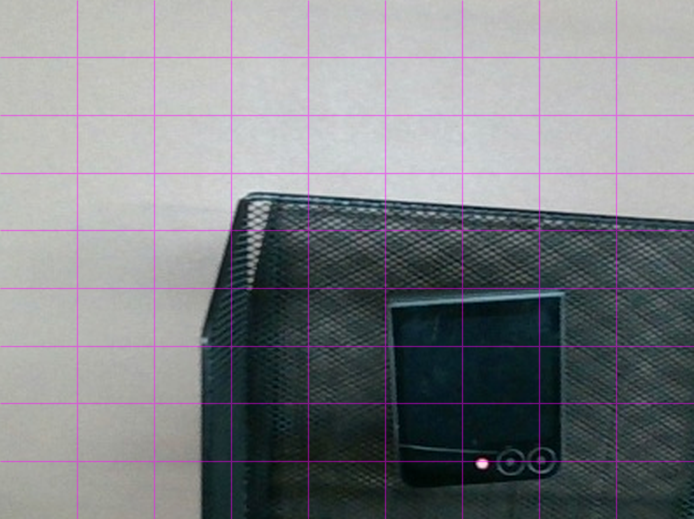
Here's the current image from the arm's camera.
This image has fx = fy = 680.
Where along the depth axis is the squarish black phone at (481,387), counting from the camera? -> 28.2 cm
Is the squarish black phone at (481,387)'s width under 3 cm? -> no
